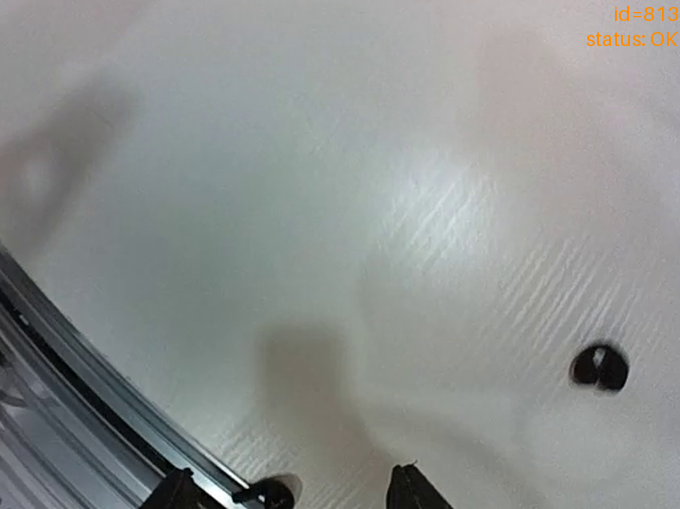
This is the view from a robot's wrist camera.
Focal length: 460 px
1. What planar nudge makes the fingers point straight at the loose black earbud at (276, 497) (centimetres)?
left 0.6, down 9.5
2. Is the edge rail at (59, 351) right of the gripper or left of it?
left
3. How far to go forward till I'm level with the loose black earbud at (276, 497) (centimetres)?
6.4
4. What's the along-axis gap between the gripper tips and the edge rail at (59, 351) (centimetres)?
12.4
